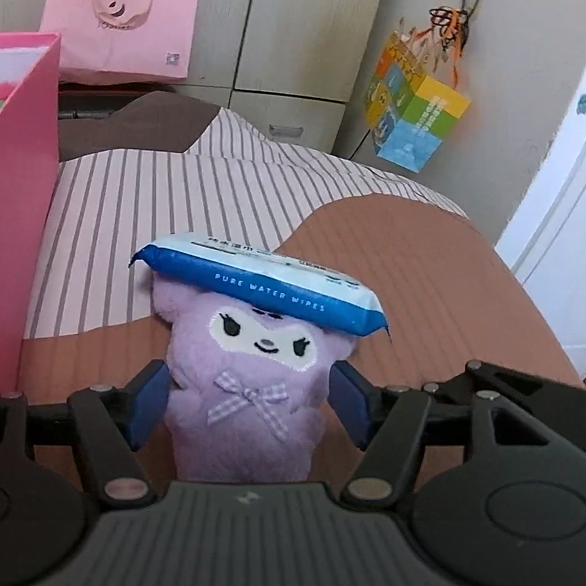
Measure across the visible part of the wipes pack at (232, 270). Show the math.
True size ≈ 11.5 cm
Opposite edges: (145, 245), (383, 314)
Apparent size = sqrt((383 - 145)^2 + (314 - 245)^2) = 248 px
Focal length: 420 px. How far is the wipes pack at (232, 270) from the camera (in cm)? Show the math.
Depth = focal length * true size / apparent size = 420 * 11.5 / 248 = 19.5 cm
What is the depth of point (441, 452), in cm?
18.5
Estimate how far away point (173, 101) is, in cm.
48.2
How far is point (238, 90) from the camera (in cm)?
98.4
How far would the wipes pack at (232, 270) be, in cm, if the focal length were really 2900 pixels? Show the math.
Depth = focal length * true size / apparent size = 2900 * 11.5 / 248 = 134.5 cm
